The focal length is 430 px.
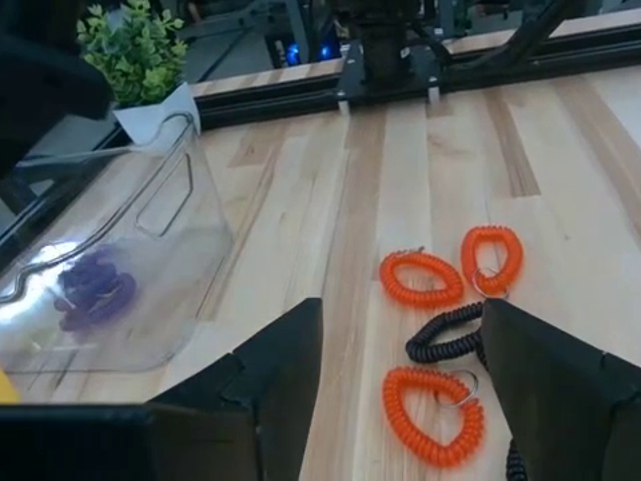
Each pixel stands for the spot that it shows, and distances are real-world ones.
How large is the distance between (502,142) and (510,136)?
1.3 cm

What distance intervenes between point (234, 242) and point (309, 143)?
0.553 ft

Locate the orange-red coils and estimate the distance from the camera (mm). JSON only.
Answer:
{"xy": [423, 278], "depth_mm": 301}

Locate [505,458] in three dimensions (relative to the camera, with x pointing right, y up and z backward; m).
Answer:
(0.090, -0.106, -0.199)

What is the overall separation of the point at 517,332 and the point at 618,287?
0.223 metres

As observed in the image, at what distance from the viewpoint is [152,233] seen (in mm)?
284

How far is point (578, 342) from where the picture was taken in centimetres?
7.5

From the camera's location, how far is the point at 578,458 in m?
0.063

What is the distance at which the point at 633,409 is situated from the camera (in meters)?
0.053

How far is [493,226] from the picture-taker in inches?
12.16

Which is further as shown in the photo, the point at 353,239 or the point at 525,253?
the point at 353,239

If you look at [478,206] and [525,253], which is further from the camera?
[478,206]

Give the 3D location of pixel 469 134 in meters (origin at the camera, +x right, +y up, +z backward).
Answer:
(0.153, 0.109, -0.431)

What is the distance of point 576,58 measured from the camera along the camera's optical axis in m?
0.466

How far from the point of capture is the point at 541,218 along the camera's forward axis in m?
0.314

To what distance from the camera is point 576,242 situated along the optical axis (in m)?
0.288

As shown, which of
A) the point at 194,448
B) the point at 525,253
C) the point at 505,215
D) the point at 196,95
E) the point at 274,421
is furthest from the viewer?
the point at 196,95

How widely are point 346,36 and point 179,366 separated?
1.292 ft
